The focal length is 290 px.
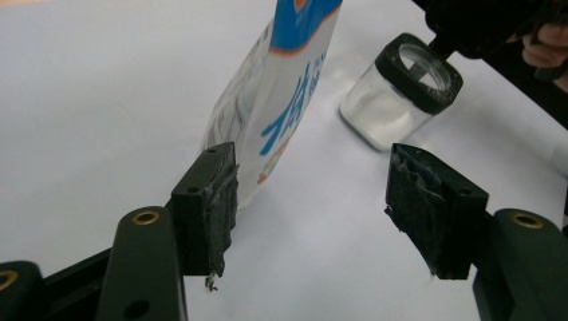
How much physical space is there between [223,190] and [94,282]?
0.04 metres

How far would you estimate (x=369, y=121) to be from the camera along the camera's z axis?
28.0 cm

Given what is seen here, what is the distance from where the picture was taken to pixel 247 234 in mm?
204

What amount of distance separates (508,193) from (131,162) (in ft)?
1.32

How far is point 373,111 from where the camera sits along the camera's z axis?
0.27 m

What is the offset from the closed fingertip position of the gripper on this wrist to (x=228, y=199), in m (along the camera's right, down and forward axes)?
(-0.027, 0.010, -0.020)

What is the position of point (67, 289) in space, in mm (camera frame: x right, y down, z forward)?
(-46, 28, 62)

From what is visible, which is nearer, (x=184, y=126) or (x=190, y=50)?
(x=184, y=126)

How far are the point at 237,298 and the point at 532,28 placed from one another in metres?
0.37

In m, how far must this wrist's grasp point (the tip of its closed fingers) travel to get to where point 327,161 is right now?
0.16

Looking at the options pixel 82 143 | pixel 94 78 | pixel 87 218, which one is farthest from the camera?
pixel 94 78

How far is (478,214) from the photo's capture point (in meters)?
0.07

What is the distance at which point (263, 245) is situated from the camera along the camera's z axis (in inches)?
8.04

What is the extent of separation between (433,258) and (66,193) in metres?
0.20

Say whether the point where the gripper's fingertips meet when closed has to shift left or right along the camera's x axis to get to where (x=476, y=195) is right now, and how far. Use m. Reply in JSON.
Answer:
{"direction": "right", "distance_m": 0.038}

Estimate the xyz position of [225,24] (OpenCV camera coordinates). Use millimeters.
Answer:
(-63, -148, 315)

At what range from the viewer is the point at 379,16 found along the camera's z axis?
465 millimetres

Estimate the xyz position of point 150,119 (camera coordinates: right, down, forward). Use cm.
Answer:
(-10.2, -3.2, 22.2)

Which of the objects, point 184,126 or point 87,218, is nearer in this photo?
point 87,218

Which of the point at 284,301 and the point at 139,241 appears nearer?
the point at 139,241

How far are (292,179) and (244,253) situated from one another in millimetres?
74

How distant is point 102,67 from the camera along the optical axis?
23.1cm

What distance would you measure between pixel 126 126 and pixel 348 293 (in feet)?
0.66

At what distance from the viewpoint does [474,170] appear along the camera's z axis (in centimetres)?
34.4

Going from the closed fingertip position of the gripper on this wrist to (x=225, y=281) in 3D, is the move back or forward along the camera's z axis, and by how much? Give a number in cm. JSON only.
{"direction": "forward", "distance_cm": 7.2}

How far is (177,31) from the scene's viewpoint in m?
0.28

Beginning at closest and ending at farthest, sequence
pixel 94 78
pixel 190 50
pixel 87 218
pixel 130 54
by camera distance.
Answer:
pixel 87 218 → pixel 94 78 → pixel 130 54 → pixel 190 50
